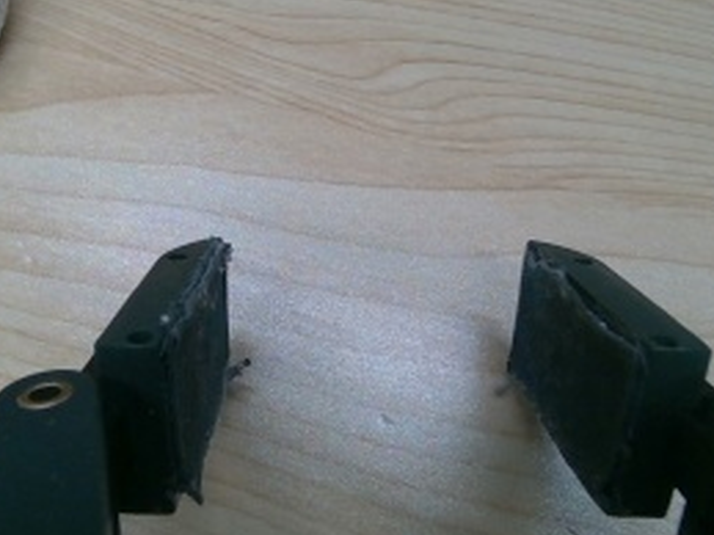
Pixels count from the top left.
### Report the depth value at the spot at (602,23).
I'd say 157 millimetres.

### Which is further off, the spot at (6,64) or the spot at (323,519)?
The spot at (6,64) is more distant.

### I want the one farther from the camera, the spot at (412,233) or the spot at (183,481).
My answer is the spot at (412,233).

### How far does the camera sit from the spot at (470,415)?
Somewhere near 104 millimetres.

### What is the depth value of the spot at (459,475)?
Around 99 millimetres.

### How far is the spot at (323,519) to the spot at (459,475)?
~23 millimetres

